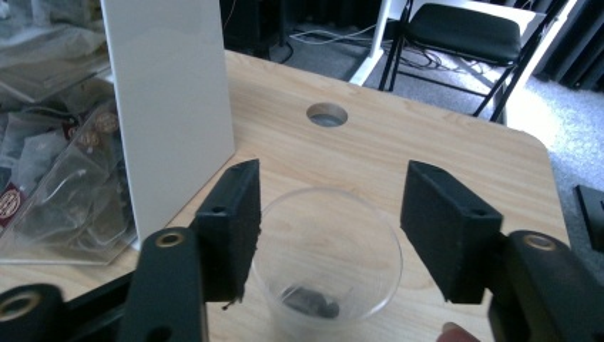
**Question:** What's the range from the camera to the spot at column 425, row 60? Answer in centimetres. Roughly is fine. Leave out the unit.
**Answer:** 179

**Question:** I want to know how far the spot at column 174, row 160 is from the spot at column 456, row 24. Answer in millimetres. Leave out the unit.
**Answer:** 1166

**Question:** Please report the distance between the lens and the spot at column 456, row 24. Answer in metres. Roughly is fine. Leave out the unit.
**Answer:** 1.07

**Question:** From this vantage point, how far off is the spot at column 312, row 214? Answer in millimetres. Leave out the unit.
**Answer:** 240

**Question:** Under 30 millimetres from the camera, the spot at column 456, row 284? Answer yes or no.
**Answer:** no

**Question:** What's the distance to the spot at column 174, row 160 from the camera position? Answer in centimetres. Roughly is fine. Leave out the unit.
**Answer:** 23

